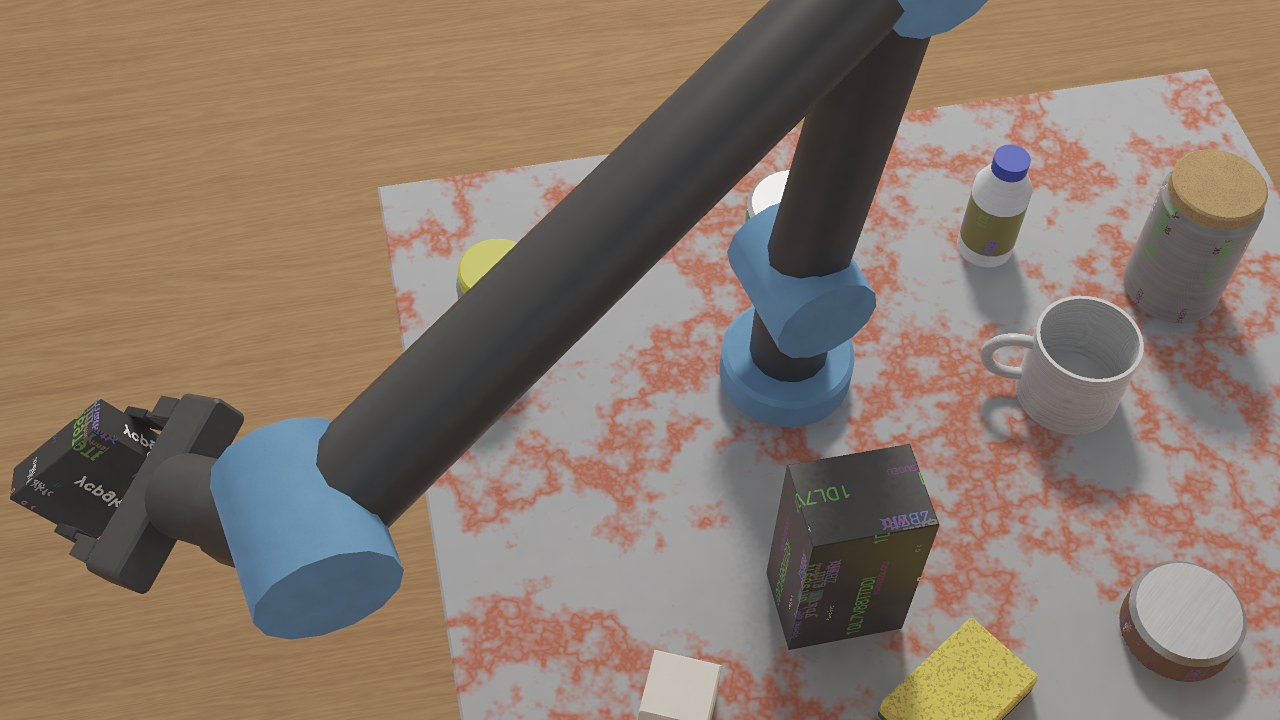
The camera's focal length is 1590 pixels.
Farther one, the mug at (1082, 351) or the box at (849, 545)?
The mug
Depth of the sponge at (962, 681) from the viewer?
44.5 inches
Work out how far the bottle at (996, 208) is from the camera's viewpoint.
51.9 inches
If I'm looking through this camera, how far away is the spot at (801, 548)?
42.2 inches
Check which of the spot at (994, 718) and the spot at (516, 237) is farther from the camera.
The spot at (516, 237)
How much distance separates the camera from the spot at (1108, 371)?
51.6 inches
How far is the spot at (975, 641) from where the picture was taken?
45.2 inches
